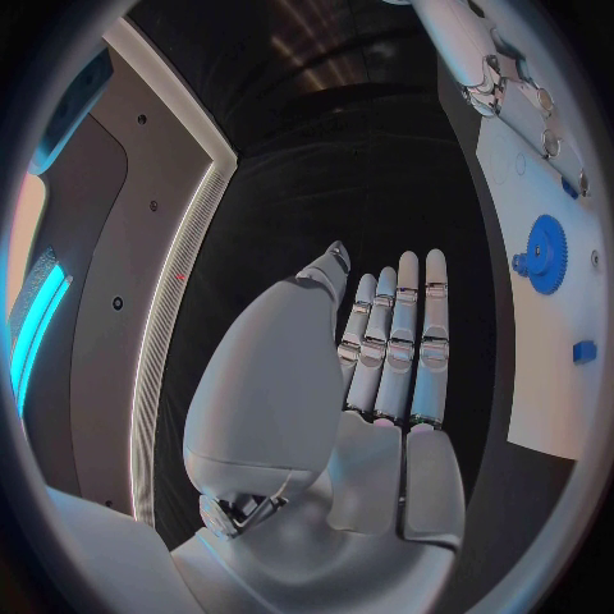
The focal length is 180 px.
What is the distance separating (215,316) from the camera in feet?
2.940

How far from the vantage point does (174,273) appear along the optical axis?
1088 mm

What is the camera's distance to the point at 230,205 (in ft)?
3.981

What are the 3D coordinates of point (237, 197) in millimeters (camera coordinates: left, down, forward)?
(571, -697, 1204)

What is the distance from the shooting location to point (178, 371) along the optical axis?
940 millimetres

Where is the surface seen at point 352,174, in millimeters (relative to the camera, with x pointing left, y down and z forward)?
(-214, -533, 760)

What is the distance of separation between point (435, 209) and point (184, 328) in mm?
1509

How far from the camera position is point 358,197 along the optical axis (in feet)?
2.321

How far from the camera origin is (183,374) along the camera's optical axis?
907 millimetres

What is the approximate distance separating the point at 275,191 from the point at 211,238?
1.989 feet

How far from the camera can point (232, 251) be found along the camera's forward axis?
99.8cm

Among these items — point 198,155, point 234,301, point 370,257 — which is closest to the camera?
point 370,257

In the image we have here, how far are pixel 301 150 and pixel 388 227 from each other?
2.695 ft

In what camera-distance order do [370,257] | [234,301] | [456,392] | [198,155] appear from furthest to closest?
1. [198,155]
2. [234,301]
3. [370,257]
4. [456,392]

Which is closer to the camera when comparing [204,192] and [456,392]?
[456,392]

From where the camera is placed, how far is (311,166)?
91.0cm

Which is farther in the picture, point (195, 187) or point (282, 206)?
point (195, 187)

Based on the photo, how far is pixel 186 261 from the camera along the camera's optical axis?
1.152 meters

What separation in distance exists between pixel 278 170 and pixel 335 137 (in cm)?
42.7

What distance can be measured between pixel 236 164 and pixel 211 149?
28.1 centimetres

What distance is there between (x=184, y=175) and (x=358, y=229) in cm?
148.8

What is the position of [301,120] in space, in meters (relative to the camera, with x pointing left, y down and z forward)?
(0.066, -1.171, 1.063)

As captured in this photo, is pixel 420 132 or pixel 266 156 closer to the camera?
pixel 420 132
